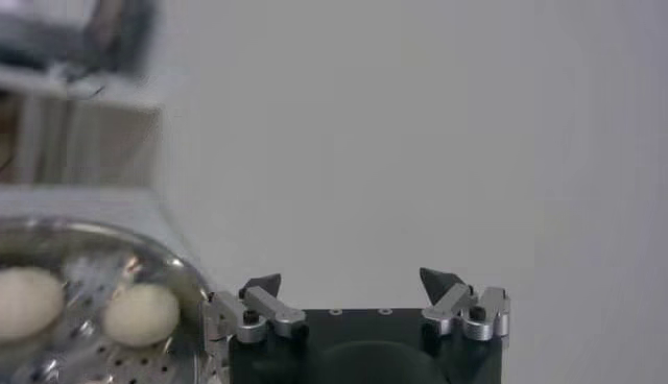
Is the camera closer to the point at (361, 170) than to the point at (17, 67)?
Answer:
Yes
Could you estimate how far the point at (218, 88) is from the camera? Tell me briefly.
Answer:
Maybe 69.5 centimeters.
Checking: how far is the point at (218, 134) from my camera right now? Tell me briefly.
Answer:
Roughly 69.4 centimeters.
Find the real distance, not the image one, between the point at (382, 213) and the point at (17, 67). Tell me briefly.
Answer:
That's roughly 82.6 centimeters.
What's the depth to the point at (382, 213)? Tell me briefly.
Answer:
Close to 42.1 centimeters.
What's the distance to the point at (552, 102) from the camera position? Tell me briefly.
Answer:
Somewhere near 30.6 centimeters.
